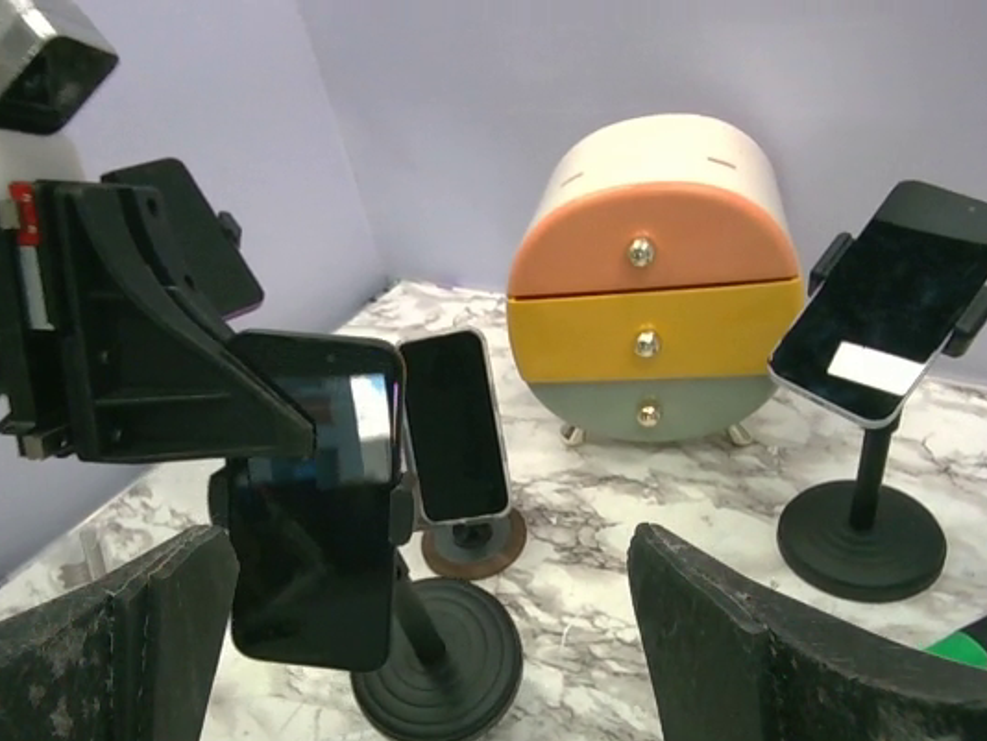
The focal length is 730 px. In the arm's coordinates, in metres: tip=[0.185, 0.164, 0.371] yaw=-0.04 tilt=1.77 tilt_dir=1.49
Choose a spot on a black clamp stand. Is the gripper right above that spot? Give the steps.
Black clamp stand: at (451, 675)
Where the gripper would land: below the image
Offset right in the image ≈ -0.060 m
Offset up in the image ≈ 0.169 m
Image right, in the arm's axes = (cos(yaw), sin(yaw)) = (cos(-0.04), sin(-0.04)) = (0.999, -0.040)
Image up, in the arm's axes = (-sin(yaw), cos(yaw)) = (0.040, 0.999)
Move = offset right × image right + offset up × image up = -0.060 × (0.999, -0.040) + 0.169 × (0.040, 0.999) = (-0.053, 0.171) m
Goal = tip + move = (0.185, 0.164) + (-0.053, 0.171) = (0.132, 0.335) m
Distance to move = √((-0.053)² + 0.171²) = 0.179 m
Lined up (within 0.02 m)? 0.179 ≥ 0.02, so no
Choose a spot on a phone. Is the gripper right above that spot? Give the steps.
Phone: at (882, 315)
Where the gripper would land: below the image
Offset right in the image ≈ 0.216 m
Offset up in the image ≈ 0.248 m
Image right, in the arm's axes = (cos(yaw), sin(yaw)) = (cos(-0.04), sin(-0.04)) = (0.999, -0.040)
Image up, in the arm's axes = (-sin(yaw), cos(yaw)) = (0.040, 0.999)
Move = offset right × image right + offset up × image up = 0.216 × (0.999, -0.040) + 0.248 × (0.040, 0.999) = (0.226, 0.239) m
Goal = tip + move = (0.185, 0.164) + (0.226, 0.239) = (0.411, 0.403) m
Distance to move = √(0.226² + 0.239²) = 0.329 m
Lined up (within 0.02 m)? 0.329 ≥ 0.02, so no
